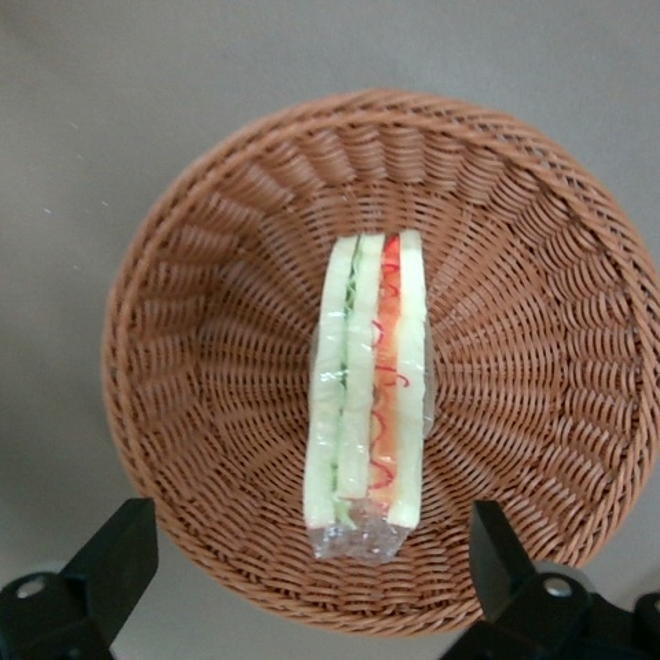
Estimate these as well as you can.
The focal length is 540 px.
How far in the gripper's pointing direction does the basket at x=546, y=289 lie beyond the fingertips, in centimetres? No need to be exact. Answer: Approx. 15 cm.
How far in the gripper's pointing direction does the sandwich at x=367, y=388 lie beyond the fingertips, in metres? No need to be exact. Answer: 0.07 m ahead.
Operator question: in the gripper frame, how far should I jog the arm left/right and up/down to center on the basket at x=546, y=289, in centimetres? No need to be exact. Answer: It's 12 cm to the right and 6 cm up in the gripper's frame.
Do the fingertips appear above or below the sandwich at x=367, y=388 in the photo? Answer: The fingertips appear below the sandwich at x=367, y=388 in the photo.
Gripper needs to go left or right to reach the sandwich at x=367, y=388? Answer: Looks like right.
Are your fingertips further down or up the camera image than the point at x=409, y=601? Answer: In the camera image, the fingertips appear further up.
